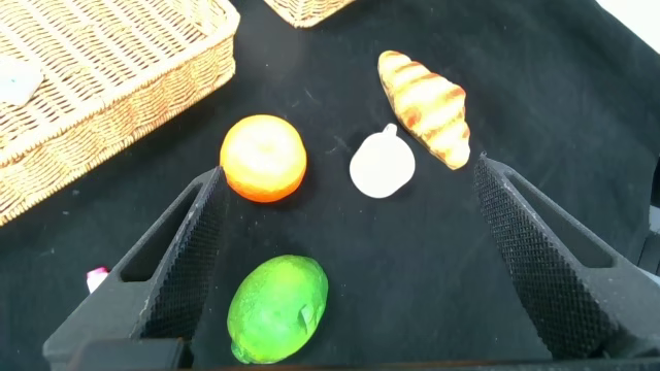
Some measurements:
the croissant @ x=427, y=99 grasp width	6.7 centimetres
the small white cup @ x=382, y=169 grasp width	6.2 centimetres
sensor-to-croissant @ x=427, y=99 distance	34.8 centimetres
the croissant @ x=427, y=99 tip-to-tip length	13.7 centimetres
